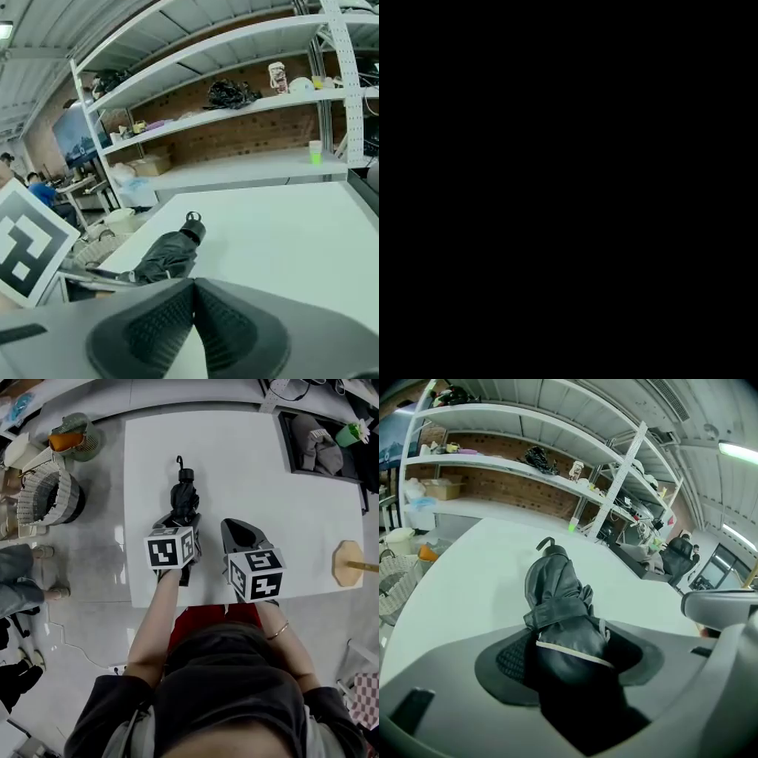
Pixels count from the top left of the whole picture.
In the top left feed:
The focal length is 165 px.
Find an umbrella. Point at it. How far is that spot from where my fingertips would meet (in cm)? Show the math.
Where the fingertips would meet: pixel (187, 277), depth ≈ 10.7 cm
Umbrella: pixel (167, 251), depth ≈ 19.5 cm
Ahead = object depth − fingertip depth = 19.5 − 10.7 = 8.8 cm
Right of the fingertips ≈ -3.1 cm
Down from the fingertips ≈ 1.1 cm
Straight-line distance = √(ahead² + right² + down²) = √(8.8² + (-3.1)² + 1.1²) = 9.4 cm
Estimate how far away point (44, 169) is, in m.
3.268
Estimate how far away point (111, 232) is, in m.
1.172
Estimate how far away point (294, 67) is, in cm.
104.6
